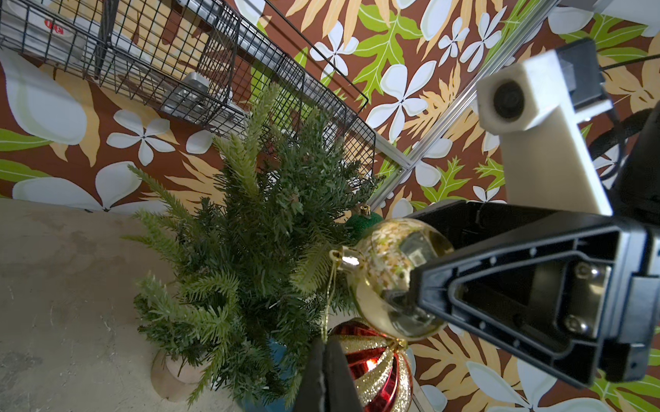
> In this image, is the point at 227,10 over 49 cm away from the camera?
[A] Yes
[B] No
[B] No
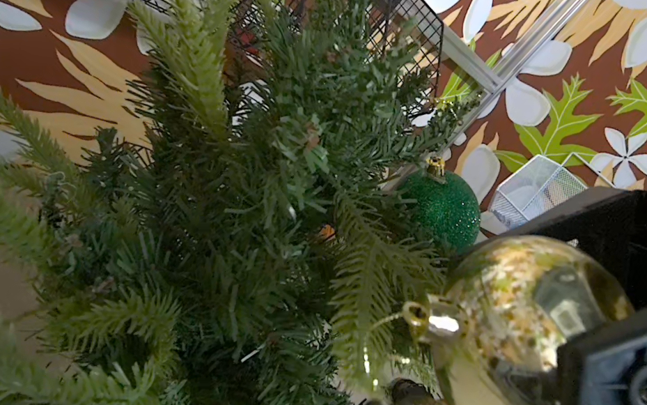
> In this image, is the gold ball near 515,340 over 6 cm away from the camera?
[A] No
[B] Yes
[B] Yes
